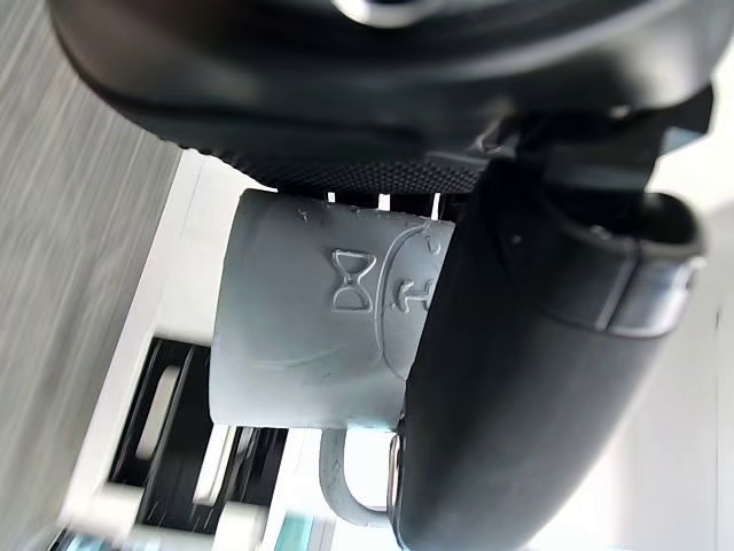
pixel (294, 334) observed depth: 0.079 m
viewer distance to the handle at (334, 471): 0.096 m
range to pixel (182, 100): 0.045 m
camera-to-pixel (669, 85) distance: 0.039 m
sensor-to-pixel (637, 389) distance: 0.044 m
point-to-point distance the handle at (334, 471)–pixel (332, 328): 0.045 m
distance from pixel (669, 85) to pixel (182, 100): 0.059 m
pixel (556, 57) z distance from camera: 0.036 m
